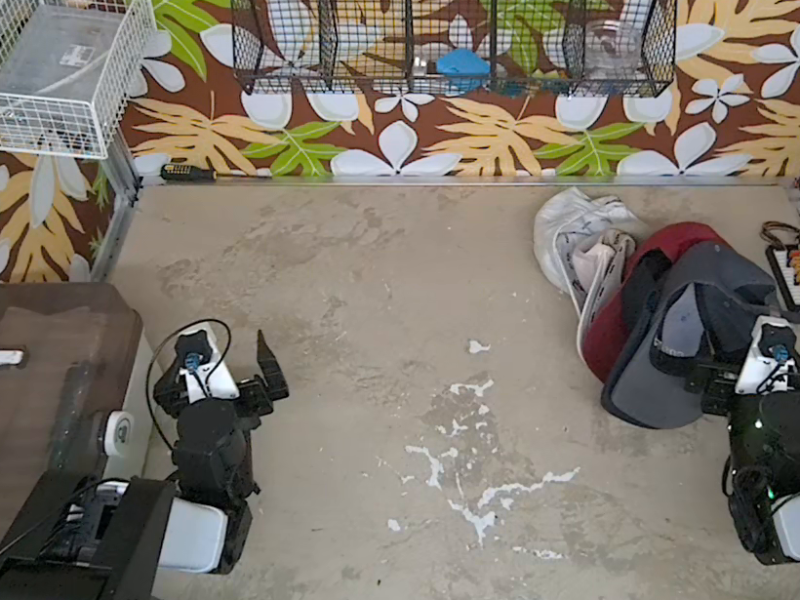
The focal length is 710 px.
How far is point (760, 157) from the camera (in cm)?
124.7
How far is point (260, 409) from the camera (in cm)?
83.4
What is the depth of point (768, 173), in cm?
127.5
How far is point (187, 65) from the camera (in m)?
1.088
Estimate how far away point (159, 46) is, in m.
1.072
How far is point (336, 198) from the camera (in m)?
1.216
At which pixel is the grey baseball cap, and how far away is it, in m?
(696, 309), 0.990 m
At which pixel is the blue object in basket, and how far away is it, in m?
(464, 61), 0.978 m
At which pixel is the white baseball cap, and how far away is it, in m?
(583, 243), 1.034 m
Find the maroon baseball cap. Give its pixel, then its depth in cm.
(646, 263), 91.2 cm
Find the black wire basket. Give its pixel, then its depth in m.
(413, 14), 0.989 m
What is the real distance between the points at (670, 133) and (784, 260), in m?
0.274
